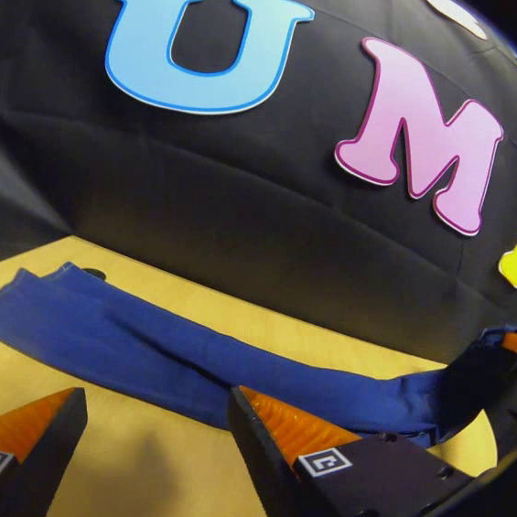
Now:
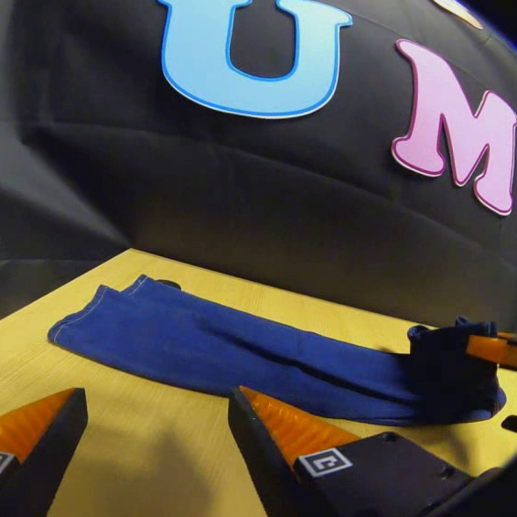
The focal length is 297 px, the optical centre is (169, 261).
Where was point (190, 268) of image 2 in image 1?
[125, 260]
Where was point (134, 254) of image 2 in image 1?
[73, 242]
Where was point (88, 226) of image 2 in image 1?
[33, 211]
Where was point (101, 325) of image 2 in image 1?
[10, 306]
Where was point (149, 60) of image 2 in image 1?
[96, 53]
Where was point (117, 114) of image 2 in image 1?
[62, 105]
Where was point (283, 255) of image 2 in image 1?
[212, 254]
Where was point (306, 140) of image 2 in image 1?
[241, 138]
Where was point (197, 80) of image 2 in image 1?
[135, 73]
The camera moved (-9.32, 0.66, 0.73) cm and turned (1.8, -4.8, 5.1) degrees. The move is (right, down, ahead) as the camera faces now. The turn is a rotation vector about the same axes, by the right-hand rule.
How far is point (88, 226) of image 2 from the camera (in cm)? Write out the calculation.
Same point in image 1: (33, 211)
Lens distortion: too large to triangulate
Depth: about 63.3 cm
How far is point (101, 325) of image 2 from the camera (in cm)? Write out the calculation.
Same point in image 1: (10, 306)
Lens distortion: too large to triangulate
Depth: about 39.1 cm
